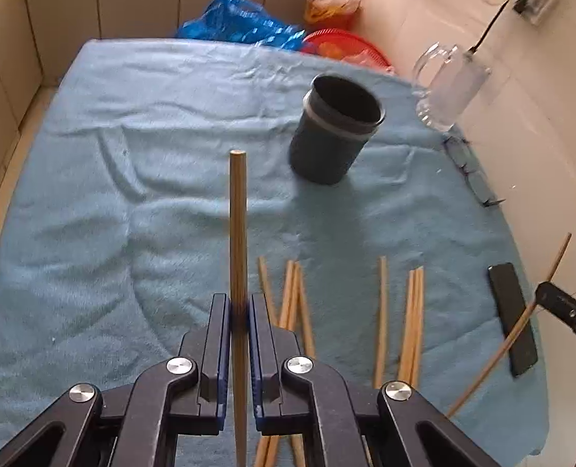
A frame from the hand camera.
The Euclidean distance from the dark round plastic holder at pixel x=335, y=130 to the blue towel-covered worktop at pixel x=97, y=239 measures 9.7 in.
In camera coordinates, the blue towel-covered worktop at pixel x=97, y=239 has a depth of 9.9 in.
As the crow flies, the surface at x=348, y=397 to the surface at x=478, y=346 is 14.0 in.
Measured from the camera, the dark round plastic holder at pixel x=335, y=130 is 11.5 in away.
The surface at x=186, y=271 has a depth from the camera of 10.5 in.
